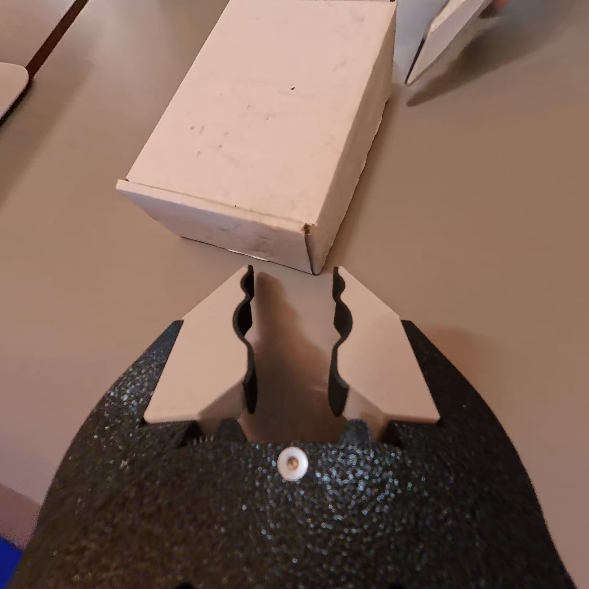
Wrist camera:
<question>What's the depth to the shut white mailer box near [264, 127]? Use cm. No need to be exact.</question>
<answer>Approx. 13 cm</answer>
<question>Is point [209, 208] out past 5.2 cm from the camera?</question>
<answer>Yes</answer>
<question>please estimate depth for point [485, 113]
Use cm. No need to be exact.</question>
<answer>Approx. 17 cm</answer>
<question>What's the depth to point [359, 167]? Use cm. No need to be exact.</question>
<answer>Approx. 16 cm</answer>
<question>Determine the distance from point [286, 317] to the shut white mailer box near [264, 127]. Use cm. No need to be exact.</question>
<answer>Approx. 10 cm</answer>
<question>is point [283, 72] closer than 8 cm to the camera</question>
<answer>No</answer>
